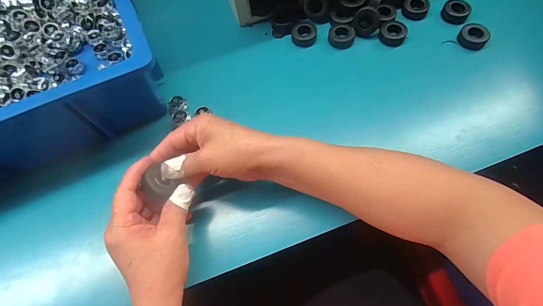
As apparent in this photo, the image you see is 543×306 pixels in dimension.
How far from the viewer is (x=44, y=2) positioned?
1.487ft

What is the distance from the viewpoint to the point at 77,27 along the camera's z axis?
467 millimetres

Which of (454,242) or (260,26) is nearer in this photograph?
(454,242)

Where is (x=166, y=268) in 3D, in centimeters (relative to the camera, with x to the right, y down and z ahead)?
(-9.4, 10.4, 26.9)

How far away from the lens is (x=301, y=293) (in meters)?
0.522

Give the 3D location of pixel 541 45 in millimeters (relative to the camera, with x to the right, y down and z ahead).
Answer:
(503, -200, 556)

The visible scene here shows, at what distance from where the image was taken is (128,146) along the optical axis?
406 millimetres

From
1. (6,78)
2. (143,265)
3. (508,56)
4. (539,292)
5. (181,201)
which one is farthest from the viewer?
(508,56)

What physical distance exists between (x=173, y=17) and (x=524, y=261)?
545 mm

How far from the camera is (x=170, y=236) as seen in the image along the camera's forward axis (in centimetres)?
27.9

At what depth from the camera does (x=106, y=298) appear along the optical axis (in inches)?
12.85

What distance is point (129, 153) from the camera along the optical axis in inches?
15.97

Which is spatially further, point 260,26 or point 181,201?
point 260,26

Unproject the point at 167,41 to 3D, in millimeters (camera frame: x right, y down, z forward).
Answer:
(-165, -178, 476)

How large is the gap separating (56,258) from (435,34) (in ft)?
1.980

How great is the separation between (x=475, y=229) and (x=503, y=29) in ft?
1.824

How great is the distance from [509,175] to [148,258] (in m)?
0.760

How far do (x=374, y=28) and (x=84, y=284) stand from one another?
517 mm

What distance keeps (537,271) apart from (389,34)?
1.200 ft

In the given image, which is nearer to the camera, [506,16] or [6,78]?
[6,78]

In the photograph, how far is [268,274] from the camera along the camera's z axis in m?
0.550

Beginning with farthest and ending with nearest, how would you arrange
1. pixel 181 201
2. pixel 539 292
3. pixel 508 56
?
pixel 508 56 > pixel 181 201 > pixel 539 292

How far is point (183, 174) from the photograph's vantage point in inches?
12.23
